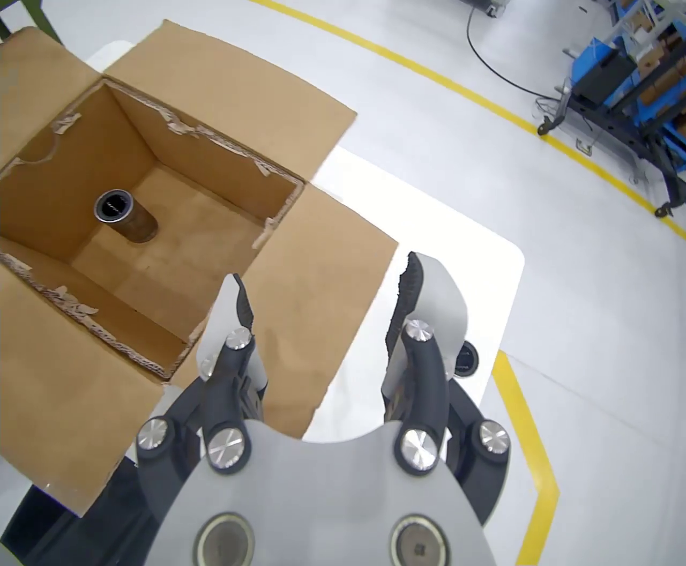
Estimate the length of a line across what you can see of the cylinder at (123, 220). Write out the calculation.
True span ≈ 4.9 cm
Endpoints: (117, 231), (136, 201)
Apparent span = √((136 - 117)² + (231 - 201)²) = 36 px
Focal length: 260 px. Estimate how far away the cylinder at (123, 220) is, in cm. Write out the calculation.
Distance = focal length × true span / apparent span = 260 × 4.9 / 36 = 35.4 cm
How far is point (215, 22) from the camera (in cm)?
149.9
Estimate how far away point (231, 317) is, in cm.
9.7
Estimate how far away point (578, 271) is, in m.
1.238
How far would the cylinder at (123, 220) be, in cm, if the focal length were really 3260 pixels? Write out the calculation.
Distance = focal length × true span / apparent span = 3260 × 4.9 / 36 = 443.7 cm
